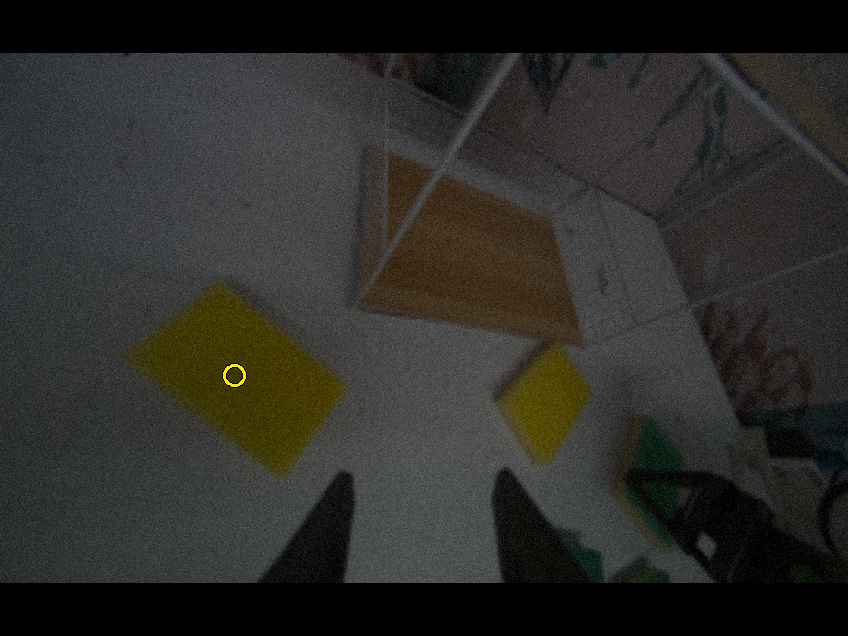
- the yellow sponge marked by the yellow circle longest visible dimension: 0.11 m
